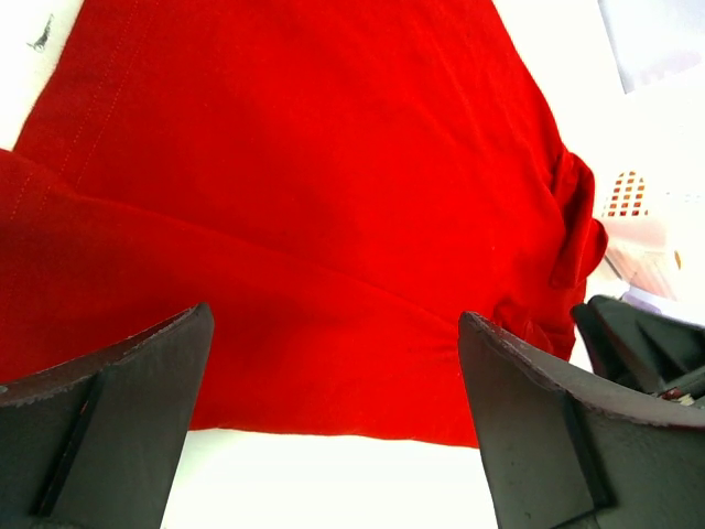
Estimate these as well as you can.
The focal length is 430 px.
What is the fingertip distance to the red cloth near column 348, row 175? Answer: ~12.8 cm
